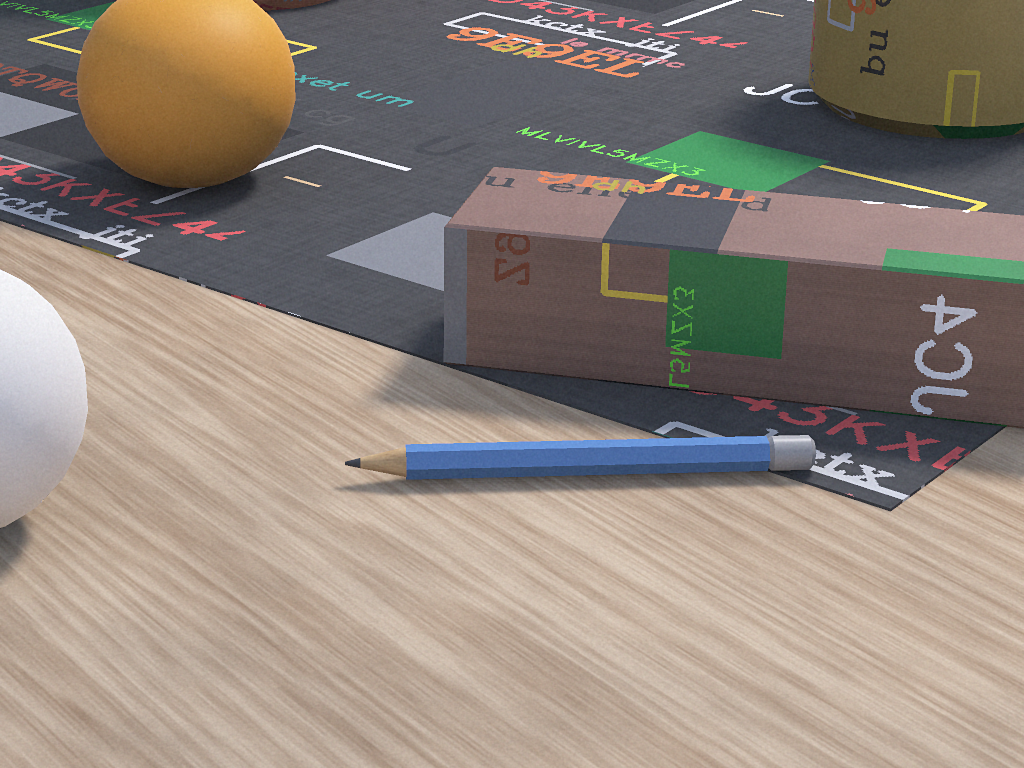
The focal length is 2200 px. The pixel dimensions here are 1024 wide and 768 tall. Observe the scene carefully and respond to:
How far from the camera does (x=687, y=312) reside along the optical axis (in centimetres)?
51.3

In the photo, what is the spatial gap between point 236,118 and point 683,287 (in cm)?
17.1

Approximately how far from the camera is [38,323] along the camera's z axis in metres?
0.43

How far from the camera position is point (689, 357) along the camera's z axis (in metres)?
0.52

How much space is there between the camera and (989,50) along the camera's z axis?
69.0 centimetres

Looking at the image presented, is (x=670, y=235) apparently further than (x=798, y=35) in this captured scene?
No

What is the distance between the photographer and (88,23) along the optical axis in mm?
822

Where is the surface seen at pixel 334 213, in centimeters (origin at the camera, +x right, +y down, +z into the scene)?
(-5.1, -4.9, 63.3)

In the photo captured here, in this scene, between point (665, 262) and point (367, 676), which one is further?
point (665, 262)

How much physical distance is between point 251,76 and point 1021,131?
10.01 inches

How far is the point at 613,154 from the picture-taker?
687mm

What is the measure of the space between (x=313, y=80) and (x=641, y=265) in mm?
275

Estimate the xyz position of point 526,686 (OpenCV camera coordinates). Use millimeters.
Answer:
(3, 55, 402)

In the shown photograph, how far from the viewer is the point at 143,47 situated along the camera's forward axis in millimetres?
616

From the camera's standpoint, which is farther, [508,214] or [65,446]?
[508,214]

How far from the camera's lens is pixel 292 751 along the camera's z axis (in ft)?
1.25

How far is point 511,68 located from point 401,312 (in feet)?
0.76
